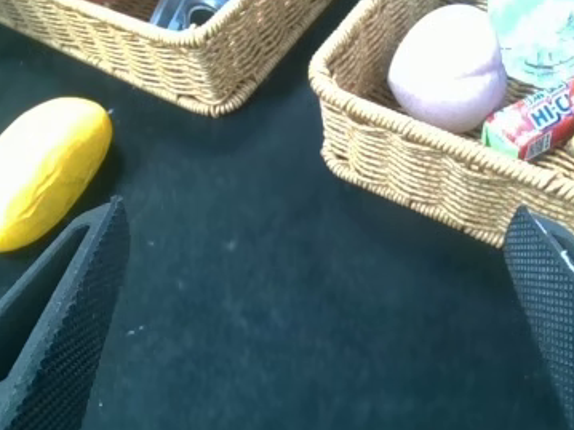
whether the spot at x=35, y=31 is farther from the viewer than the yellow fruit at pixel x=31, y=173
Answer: yes
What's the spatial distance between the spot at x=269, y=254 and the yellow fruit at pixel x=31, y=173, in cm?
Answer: 15.0 cm
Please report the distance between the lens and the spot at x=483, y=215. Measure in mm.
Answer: 263 mm
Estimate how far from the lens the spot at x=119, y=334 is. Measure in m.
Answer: 0.284 m
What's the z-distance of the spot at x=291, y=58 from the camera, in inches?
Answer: 14.9 in
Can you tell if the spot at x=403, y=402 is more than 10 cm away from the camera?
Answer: yes
